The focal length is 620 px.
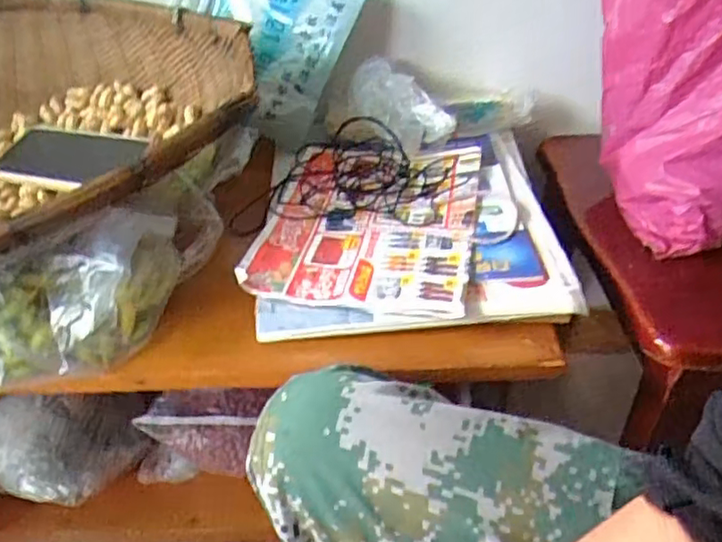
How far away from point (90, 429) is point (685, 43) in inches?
30.01

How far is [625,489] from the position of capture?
1.381ft

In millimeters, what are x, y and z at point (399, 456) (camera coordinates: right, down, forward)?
(25, 122, 411)

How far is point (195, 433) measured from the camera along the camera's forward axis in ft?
2.405

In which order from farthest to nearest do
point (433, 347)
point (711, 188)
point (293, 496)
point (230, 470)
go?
point (230, 470), point (711, 188), point (433, 347), point (293, 496)

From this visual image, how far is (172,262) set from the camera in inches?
23.67

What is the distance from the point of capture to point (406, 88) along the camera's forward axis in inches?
29.32

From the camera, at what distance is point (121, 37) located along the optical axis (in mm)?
753

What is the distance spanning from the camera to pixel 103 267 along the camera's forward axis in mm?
502

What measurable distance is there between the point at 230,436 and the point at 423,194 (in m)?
0.358

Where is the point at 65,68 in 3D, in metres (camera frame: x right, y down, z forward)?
(-0.360, -0.247, 0.751)

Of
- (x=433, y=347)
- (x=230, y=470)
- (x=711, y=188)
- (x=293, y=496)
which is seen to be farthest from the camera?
(x=230, y=470)

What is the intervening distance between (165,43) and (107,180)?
1.005 feet

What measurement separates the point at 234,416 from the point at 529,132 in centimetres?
51.2

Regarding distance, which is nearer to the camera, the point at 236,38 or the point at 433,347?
the point at 433,347

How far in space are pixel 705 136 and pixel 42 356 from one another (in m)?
0.627

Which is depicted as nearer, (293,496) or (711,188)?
(293,496)

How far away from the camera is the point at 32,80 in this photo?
75.3 centimetres

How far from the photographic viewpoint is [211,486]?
75.7 cm

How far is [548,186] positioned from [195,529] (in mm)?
634

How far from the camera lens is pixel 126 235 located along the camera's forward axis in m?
0.572

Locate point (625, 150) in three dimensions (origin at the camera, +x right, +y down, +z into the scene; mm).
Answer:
(274, -124, 651)

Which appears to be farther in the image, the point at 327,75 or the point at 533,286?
the point at 327,75
